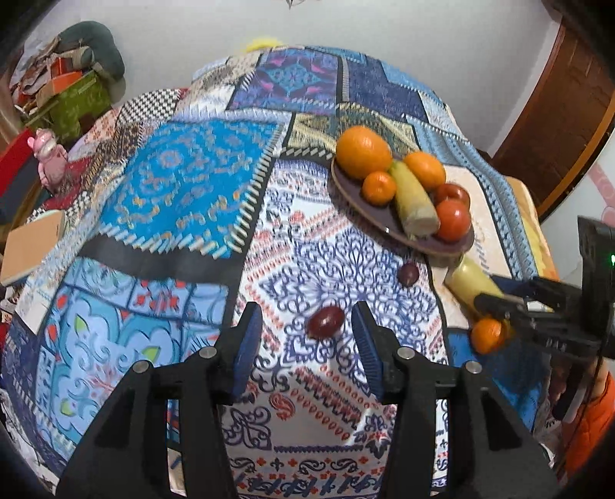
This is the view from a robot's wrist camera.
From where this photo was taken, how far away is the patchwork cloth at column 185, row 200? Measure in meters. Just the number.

0.204

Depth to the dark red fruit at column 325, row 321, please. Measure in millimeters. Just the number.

145

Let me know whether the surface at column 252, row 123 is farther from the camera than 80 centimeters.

no

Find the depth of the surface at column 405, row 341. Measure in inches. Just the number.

6.1

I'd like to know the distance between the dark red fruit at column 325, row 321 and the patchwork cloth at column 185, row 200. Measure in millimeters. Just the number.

170

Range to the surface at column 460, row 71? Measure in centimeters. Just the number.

104.3

